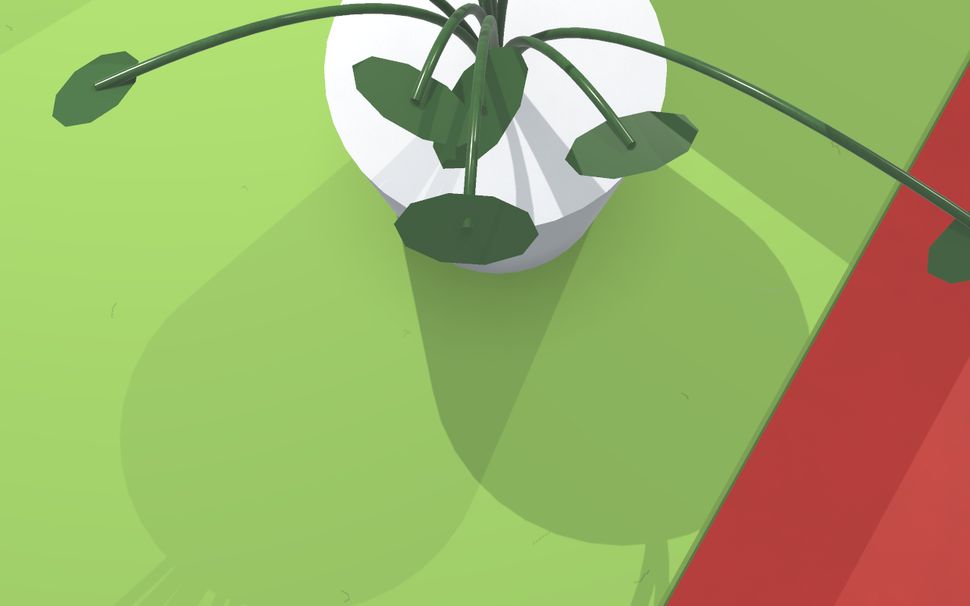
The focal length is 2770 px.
If I'm looking through this camera, how far away is the spot at [322, 328]?
1.21 metres
If I'm looking through this camera, how far away is the spot at [373, 479]?
1.19 metres
If I'm looking through this camera, how far away is the spot at [114, 358]?
1.21 metres
If I'm looking through this camera, how far away is the spot at [428, 79]?
0.94 metres
